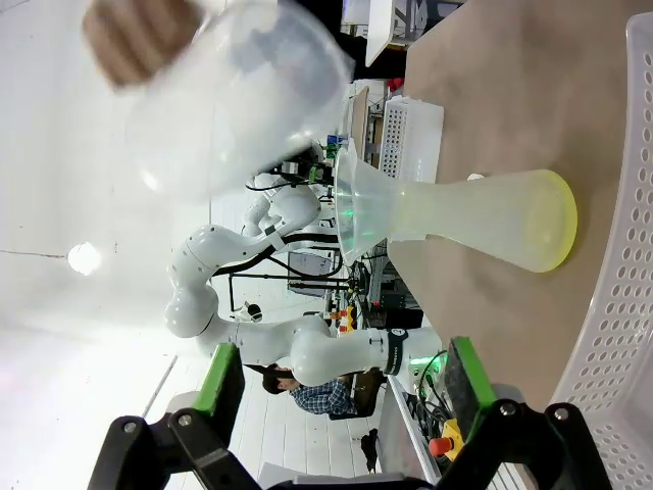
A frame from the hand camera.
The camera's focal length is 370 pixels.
What is the depth value of the point at [321, 462], in centimetres? Just the number.
271
Less than 70cm between the lens and the point at [545, 211]?
Yes.
How far from the camera would you say the point at [13, 302] is, in centimetres? Just the number.
387
Guess how far the point at [172, 240] is from the lens. I need it in centimetres. Just the number.
447
checking depth order, the point at [543, 313] or the point at [107, 294] nearer the camera?
point at [543, 313]
